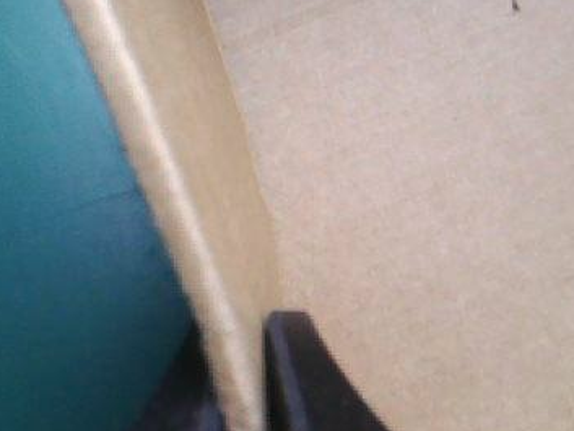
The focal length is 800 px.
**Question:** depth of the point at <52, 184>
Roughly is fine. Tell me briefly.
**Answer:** The depth of the point at <52, 184> is 9 inches.

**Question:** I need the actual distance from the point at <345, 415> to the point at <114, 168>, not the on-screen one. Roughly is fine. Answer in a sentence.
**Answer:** A straight line from the point at <345, 415> to the point at <114, 168> would be 7 inches long.

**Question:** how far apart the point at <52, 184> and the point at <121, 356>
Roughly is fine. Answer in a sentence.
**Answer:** The estimated distance from the point at <121, 356> to the point at <52, 184> is 2 inches.

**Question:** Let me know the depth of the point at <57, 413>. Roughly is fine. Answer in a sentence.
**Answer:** The point at <57, 413> appears at a camera distance of 9 inches.

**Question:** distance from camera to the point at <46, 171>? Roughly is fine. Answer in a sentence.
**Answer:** The camera sees the point at <46, 171> at a depth of 9 inches.

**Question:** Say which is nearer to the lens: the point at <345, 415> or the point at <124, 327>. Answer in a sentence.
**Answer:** Comparing the point at <345, 415> with the point at <124, 327>, the nearer to the camera is the point at <345, 415>.

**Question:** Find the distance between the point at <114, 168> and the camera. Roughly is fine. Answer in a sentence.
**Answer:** Along the camera's viewing axis, the point at <114, 168> is 9 inches out.

